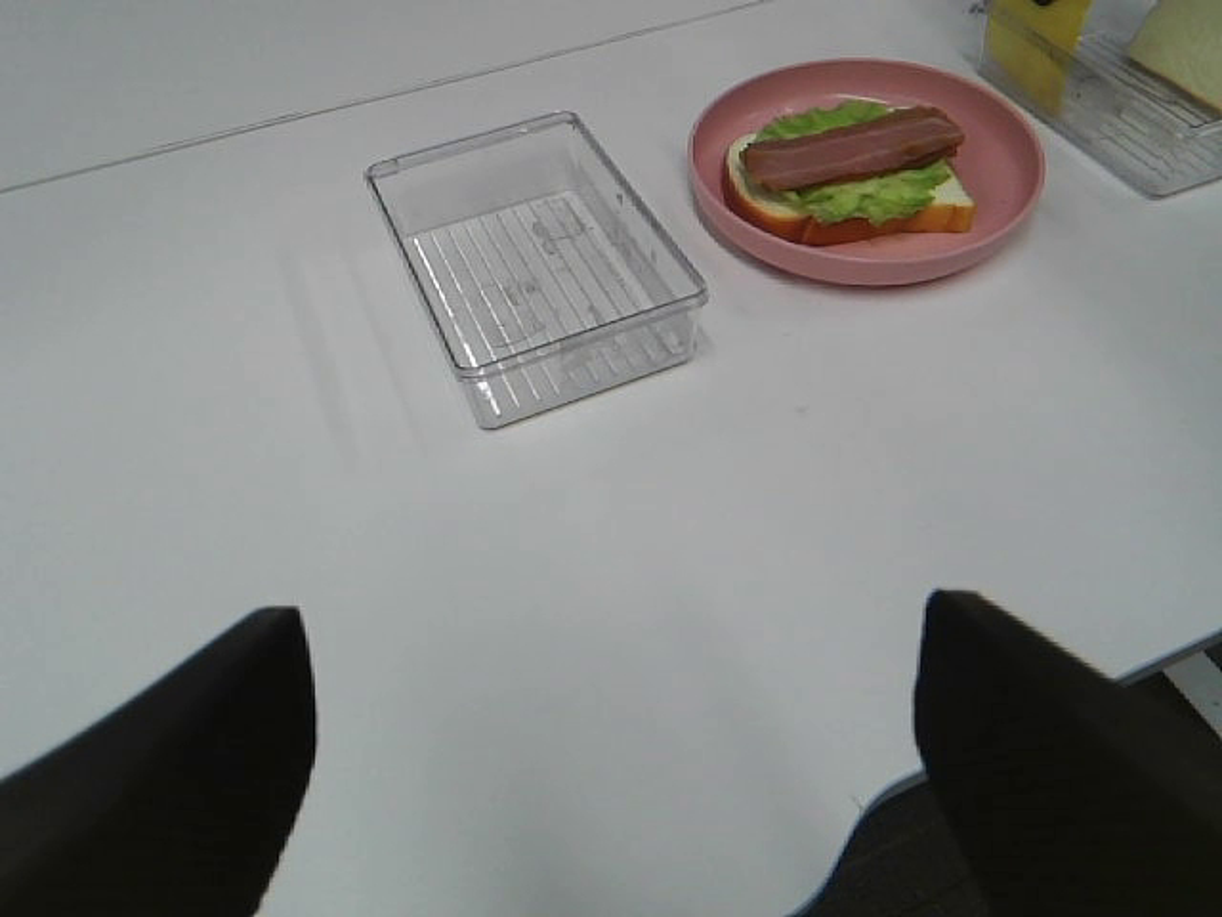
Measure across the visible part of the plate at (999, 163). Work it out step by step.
Physical size: about 20.4 cm
Edges: (690, 172), (1043, 172)
Size in pixels = 1043 - 690 = 353 px
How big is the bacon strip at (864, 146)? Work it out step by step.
Physical size: about 13.3 cm
Edges: (746, 170), (960, 128)
Size in pixels = sqrt((960 - 746)^2 + (170 - 128)^2) = 218 px
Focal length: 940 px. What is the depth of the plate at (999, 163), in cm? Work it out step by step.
Depth = focal length * physical size / size in pixels = 940 * 20.4 / 353 = 54.3 cm
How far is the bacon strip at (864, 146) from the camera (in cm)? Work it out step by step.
Depth = focal length * physical size / size in pixels = 940 * 13.3 / 218 = 57.3 cm
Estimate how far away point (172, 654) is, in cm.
40.0
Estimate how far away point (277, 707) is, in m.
0.11
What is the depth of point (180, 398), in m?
0.50
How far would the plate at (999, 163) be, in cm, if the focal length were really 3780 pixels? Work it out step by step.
Depth = focal length * physical size / size in pixels = 3780 * 20.4 / 353 = 218.4 cm
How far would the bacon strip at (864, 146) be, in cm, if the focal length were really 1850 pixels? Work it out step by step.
Depth = focal length * physical size / size in pixels = 1850 * 13.3 / 218 = 112.9 cm
